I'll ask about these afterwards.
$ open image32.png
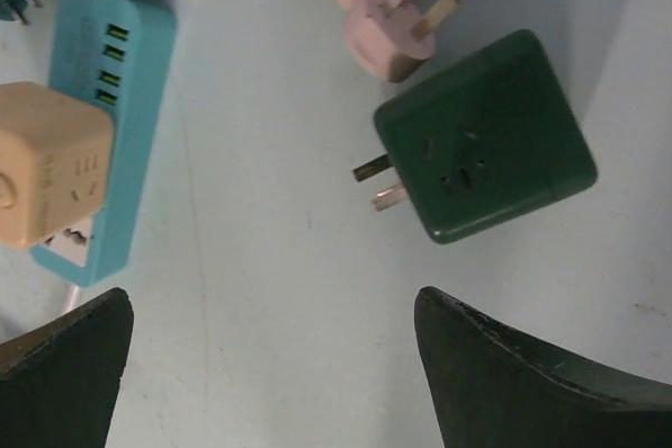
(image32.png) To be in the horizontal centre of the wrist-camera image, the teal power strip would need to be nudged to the right.
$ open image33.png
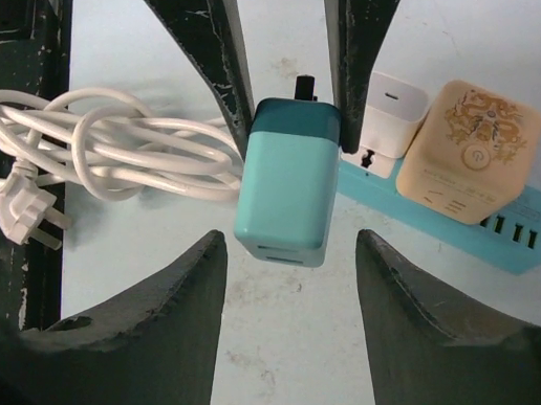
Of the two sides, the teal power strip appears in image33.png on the right.
